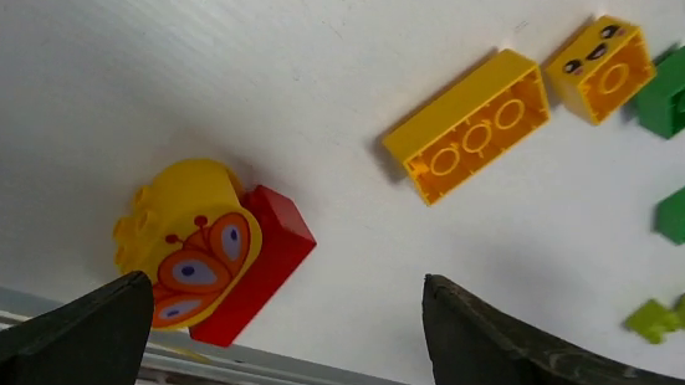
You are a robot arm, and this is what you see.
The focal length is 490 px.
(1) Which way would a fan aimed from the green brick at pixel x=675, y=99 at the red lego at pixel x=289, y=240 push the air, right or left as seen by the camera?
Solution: left
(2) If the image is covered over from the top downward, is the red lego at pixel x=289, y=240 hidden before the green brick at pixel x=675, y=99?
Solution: no
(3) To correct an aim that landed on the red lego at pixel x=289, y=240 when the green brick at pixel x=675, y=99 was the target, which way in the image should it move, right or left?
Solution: right
